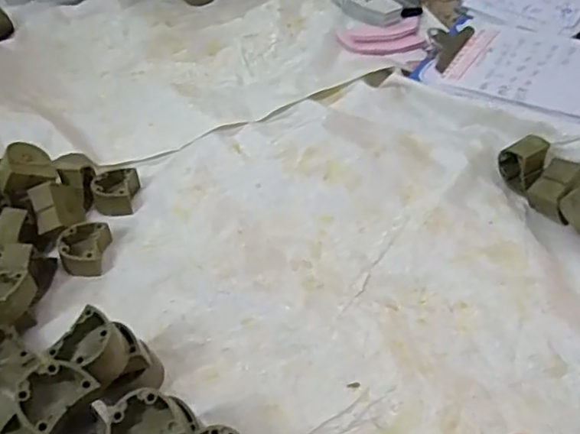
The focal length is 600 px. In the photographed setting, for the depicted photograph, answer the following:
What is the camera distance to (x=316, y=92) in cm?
65.8

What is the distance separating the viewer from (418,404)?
41.6 cm

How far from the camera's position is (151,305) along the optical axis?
1.638 feet

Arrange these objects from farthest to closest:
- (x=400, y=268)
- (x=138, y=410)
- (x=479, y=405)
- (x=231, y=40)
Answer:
(x=231, y=40) > (x=400, y=268) > (x=479, y=405) > (x=138, y=410)

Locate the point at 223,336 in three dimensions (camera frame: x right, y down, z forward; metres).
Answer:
(-0.054, 0.096, 0.479)

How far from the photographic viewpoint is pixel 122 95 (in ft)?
2.354

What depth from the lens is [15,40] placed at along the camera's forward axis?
31.51 inches

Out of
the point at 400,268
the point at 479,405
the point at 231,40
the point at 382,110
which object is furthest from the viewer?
the point at 231,40

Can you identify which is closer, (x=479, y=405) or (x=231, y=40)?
(x=479, y=405)

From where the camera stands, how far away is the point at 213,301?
19.60 inches

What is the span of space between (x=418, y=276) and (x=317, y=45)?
0.365 metres

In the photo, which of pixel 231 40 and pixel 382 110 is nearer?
pixel 382 110

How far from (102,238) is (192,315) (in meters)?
0.123

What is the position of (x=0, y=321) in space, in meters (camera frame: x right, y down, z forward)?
(-0.231, 0.083, 0.476)

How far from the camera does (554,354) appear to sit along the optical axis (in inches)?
17.01

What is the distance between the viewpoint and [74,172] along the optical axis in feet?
1.886

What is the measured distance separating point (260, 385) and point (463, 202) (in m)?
0.242

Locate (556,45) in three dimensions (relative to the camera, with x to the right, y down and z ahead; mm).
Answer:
(295, -190, 659)

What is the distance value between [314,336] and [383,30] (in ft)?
1.484

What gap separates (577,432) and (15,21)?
84.6 cm

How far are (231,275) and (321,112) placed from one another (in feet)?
0.695

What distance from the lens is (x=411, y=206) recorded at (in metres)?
0.539
